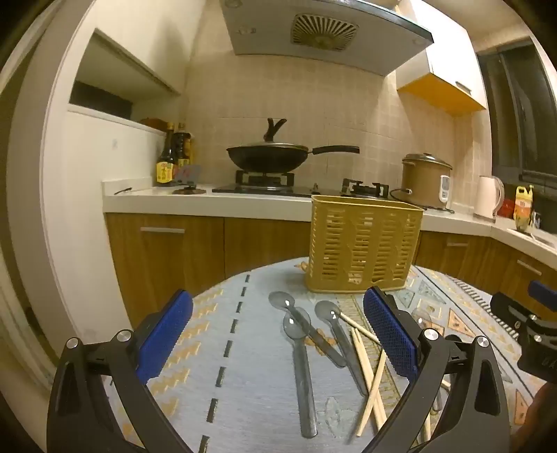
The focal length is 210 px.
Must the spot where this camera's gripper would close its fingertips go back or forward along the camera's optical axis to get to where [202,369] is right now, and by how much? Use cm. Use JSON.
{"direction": "forward", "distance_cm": 4.1}

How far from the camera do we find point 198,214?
504mm

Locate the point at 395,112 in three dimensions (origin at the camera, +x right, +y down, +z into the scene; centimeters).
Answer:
(69.3, -70.3, 98.0)

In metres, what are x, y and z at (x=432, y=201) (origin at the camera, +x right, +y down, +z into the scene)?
(0.688, -0.133, 0.772)

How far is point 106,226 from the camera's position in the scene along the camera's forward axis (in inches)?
19.77

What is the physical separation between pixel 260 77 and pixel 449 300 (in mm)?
1201

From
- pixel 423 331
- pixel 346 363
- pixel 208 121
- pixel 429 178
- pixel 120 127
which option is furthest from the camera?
pixel 208 121

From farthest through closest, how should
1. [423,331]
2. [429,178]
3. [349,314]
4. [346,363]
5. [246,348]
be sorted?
[429,178] → [349,314] → [246,348] → [346,363] → [423,331]

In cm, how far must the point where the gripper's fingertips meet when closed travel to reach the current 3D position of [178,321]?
6.4

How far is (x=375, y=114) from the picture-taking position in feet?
3.234

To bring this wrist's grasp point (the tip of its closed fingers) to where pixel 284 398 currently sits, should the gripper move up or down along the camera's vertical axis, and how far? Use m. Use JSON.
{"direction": "down", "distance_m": 0.114}

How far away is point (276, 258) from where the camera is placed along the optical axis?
1.832ft

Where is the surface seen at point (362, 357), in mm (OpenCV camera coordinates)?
(91, 136, 190)

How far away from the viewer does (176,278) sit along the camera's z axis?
56.5 centimetres

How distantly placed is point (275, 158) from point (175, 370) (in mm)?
658

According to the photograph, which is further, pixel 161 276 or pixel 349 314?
pixel 161 276

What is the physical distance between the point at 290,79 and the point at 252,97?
0.745 feet

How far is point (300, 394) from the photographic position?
0.152 m

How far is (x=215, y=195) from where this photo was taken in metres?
0.523

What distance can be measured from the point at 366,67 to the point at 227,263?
48.86 inches

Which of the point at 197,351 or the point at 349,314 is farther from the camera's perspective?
the point at 349,314

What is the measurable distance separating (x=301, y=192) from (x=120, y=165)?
0.612 metres

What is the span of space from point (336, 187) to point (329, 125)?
335mm

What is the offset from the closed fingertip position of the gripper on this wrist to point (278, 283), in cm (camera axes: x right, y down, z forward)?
(0.1, 5.2, 21.9)

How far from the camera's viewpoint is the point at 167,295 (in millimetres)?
582

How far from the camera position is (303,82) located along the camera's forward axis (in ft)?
3.062

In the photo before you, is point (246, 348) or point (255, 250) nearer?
point (246, 348)
